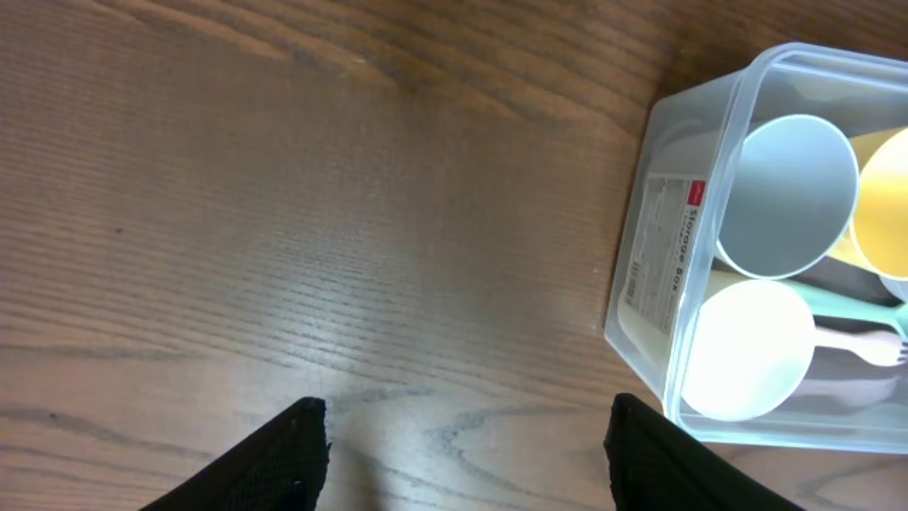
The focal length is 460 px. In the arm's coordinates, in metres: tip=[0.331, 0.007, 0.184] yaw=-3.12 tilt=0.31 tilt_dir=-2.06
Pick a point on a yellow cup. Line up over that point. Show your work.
Yellow cup: at (871, 247)
Going straight down, the gripper lands at: (407, 253)
Error right in the image ≈ 0.228 m
Error up in the image ≈ 0.014 m
Image right, in the arm's axes = (cos(yaw), sin(yaw)) = (cos(-3.12), sin(-3.12)) = (-1.000, -0.022)
Image up, in the arm's axes = (-sin(yaw), cos(yaw)) = (0.022, -1.000)
Move = error right · image right + error up · image up = 0.228 · (-1.000, -0.022) + 0.014 · (0.022, -1.000) = (-0.228, -0.019) m
Target = tip + move = (0.331, 0.007) + (-0.228, -0.019) = (0.103, -0.012) m
Distance to move = √((-0.228)² + (-0.019)²) = 0.229 m
Lined up to begin with (within 0.02 m)? 0.229 ≥ 0.02, so no
